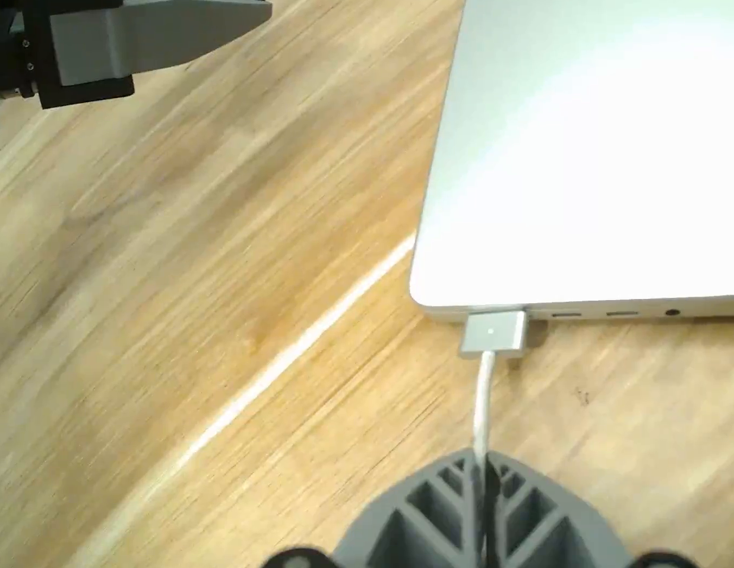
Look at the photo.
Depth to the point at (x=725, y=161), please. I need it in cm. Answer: 12.7 centimeters
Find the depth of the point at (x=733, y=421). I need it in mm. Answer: 111 millimeters
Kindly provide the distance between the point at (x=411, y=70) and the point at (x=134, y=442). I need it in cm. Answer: 18.9 centimeters
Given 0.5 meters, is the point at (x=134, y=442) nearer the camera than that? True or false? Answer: true
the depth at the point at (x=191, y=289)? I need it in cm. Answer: 22.8 centimeters
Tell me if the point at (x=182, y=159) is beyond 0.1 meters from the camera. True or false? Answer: true
